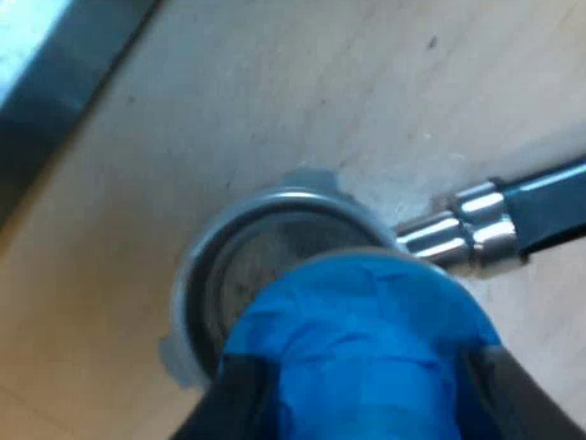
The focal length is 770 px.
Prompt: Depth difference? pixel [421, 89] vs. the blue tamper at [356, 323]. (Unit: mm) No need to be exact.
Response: 110 millimeters

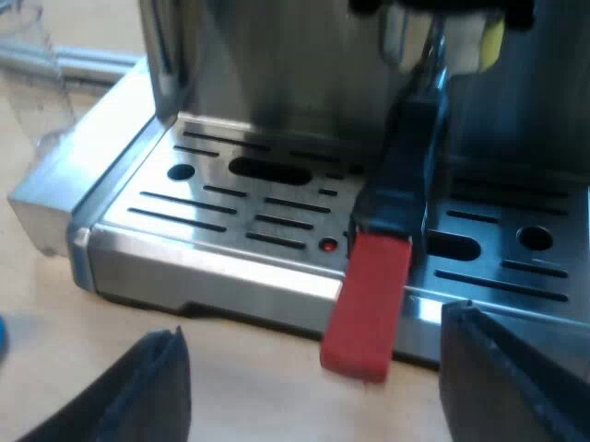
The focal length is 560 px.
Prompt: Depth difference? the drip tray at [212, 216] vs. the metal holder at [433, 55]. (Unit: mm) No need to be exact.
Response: 88 millimeters

